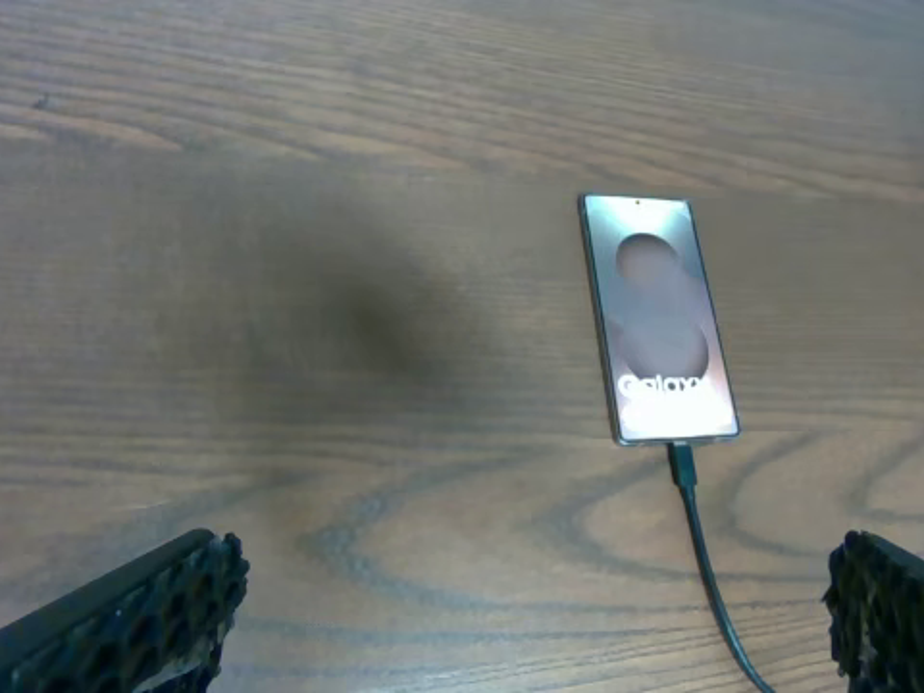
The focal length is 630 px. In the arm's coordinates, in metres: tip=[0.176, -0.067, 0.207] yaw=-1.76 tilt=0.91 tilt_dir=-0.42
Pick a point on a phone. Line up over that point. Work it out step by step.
Phone: at (661, 353)
Spot straight below the gripper: (393, 607)
Error right in the picture: about 0.140 m
Error up in the picture: about 0.142 m
Picture right, in the arm's axes = (cos(yaw), sin(yaw)) = (cos(-1.76), sin(-1.76)) = (-0.188, -0.982)
Picture up, in the arm's axes = (-sin(yaw), cos(yaw)) = (0.982, -0.188)
Move = error right * picture right + error up * picture up = 0.140 * (-0.188, -0.982) + 0.142 * (0.982, -0.188) = (0.113, -0.164) m
Target = tip + move = (0.176, -0.067) + (0.113, -0.164) = (0.289, -0.231) m
Length of the move = sqrt(0.113^2 + (-0.164)^2) = 0.199 m
Lined up already (within 0.02 m)? 0.199 >= 0.02, so no
